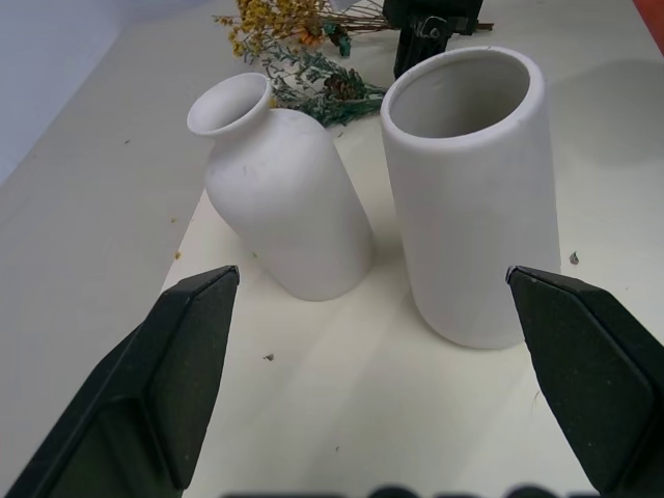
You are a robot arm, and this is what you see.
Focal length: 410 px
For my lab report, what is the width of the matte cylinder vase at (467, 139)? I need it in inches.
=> The real-world width of the matte cylinder vase at (467, 139) is close to 2.4 in.
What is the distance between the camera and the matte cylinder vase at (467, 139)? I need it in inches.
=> From where the picture was taken, the matte cylinder vase at (467, 139) is about 5.1 in away.
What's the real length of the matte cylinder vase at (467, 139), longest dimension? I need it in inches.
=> Based on the photo, the length of the matte cylinder vase at (467, 139) is estimated at 5.4 in.
